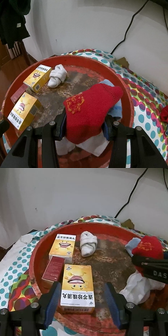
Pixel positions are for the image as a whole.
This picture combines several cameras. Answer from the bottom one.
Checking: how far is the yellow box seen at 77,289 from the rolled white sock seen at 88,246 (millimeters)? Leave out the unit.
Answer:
121
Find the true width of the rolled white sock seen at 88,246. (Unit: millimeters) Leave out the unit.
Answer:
42
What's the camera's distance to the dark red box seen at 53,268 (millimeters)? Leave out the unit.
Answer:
191
